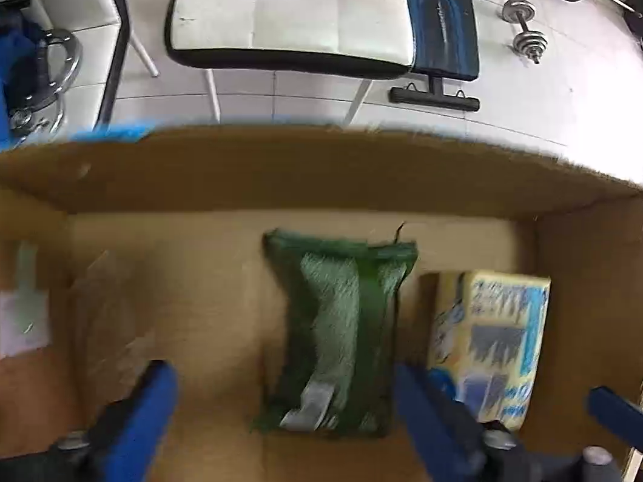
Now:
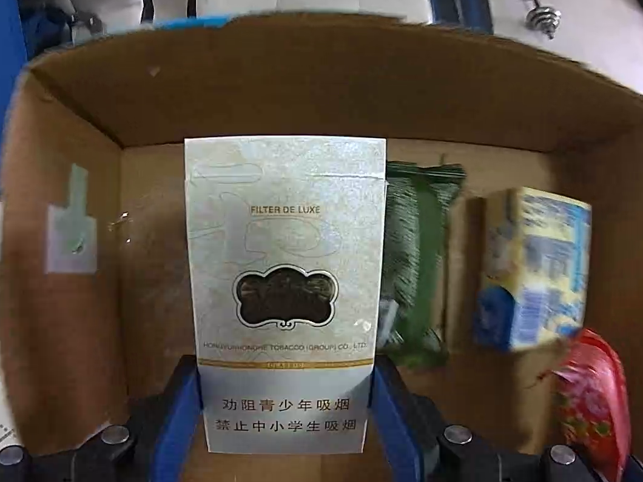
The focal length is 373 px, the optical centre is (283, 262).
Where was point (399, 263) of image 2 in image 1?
[333, 357]
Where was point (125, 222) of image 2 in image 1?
[76, 290]
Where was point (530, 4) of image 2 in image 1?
[518, 27]
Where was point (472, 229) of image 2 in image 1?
[423, 303]
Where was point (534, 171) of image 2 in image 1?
[497, 240]
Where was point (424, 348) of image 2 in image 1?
[361, 430]
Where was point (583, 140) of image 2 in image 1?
[552, 210]
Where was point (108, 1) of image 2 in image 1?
[85, 19]
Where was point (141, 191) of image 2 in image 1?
[92, 259]
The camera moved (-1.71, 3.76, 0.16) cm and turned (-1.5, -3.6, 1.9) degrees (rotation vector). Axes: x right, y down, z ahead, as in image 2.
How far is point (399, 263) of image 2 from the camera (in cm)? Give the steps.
Match in image 1: (333, 357)
Lens distortion: small
Without the rotation = (333, 357) rotated by (1.5, 3.6, -1.9) degrees = (360, 346)
Disparity in y = 346 - 263 = 83 px
Pixels from centre = 346 - 262 = 84 px
Depth = (focal length * move down - pixels from centre * move ahead) / disparity = (373 * 3.76 - 84 * 0.16) / 83 = (1402.48 - 13.44) / 83 = 1389.04 / 83 = 16.7 cm
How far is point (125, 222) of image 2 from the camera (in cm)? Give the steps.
Match in image 1: (76, 290)
Lens distortion: too large to triangulate
Depth ≈ 20.2 cm
